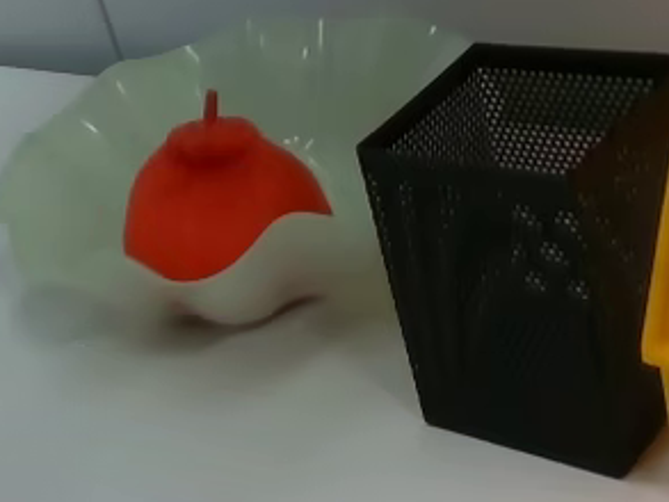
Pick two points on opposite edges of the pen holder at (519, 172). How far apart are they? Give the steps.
Physical span ~ 12.8 cm
Edge pixels: (501, 443), (525, 49)
Span in pixels = sqrt((525 - 501)**2 + (443 - 49)**2) = 395 px
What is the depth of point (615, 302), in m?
0.40
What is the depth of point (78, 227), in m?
0.61
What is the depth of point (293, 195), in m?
0.54
